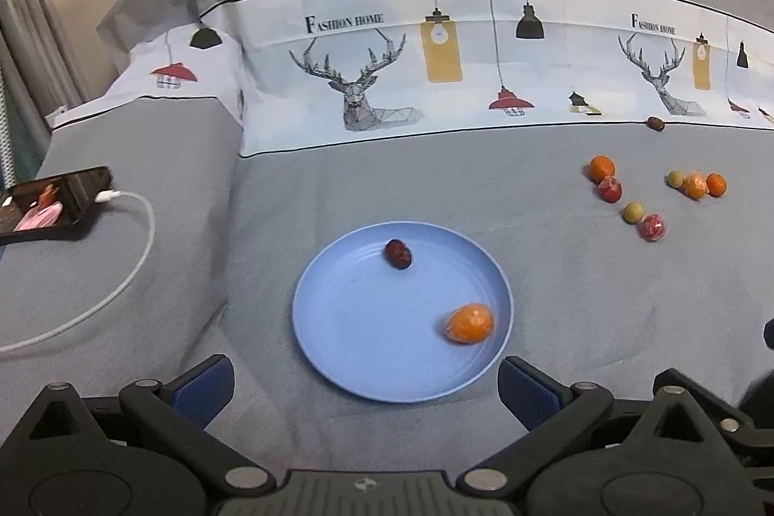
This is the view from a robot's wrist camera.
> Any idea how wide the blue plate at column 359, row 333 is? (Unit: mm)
I'd put it at 198 millimeters.
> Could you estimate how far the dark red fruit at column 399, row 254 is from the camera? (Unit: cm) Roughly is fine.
Somewhere near 40 centimeters.
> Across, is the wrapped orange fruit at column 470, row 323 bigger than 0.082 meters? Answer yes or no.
No
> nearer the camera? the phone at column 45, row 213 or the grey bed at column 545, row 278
That's the phone.
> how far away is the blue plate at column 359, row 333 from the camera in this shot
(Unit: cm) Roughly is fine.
Looks like 36 centimeters.
